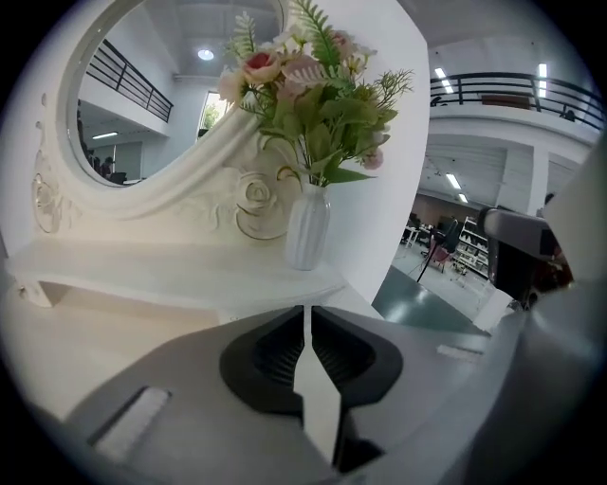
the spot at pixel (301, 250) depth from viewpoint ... 20.2 centimeters
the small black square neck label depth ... not in view
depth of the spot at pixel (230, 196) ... 20.0 centimeters
